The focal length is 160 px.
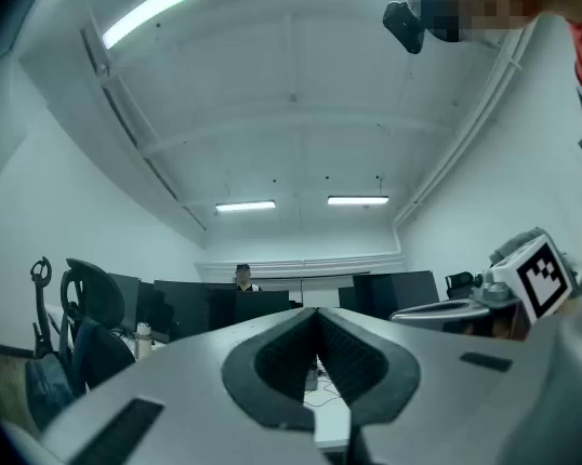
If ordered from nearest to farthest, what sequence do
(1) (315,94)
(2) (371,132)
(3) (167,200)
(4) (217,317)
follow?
(4) (217,317)
(1) (315,94)
(2) (371,132)
(3) (167,200)

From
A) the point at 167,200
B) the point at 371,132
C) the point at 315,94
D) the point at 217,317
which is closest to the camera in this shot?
the point at 217,317

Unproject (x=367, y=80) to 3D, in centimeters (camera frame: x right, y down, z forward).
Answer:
(88.9, -189.3, 141.3)

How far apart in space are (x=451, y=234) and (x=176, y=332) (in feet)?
11.791

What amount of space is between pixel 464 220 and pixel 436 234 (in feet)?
2.219

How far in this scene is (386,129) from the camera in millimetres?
1946

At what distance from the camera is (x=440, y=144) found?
1.922 meters

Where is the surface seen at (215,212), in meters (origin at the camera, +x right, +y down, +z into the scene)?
(-1.633, -0.421, 3.418)

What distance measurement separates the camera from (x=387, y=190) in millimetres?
3032

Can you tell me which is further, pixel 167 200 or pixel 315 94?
pixel 167 200

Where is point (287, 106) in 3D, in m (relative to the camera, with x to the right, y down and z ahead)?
(-0.092, -1.692, 1.862)

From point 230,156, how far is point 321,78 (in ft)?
6.155

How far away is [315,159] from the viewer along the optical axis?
2.619m

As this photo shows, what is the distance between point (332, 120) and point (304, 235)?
2.561 m

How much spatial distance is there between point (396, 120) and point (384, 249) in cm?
270.9

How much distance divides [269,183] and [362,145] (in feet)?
6.132

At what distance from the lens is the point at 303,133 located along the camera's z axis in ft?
7.242

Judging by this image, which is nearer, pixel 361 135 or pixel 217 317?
pixel 217 317

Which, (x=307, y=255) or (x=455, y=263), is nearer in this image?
(x=455, y=263)

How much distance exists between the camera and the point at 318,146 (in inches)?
93.79

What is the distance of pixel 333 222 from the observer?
3.848 metres

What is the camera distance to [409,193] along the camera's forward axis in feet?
9.816

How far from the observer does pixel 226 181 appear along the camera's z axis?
3.154 meters
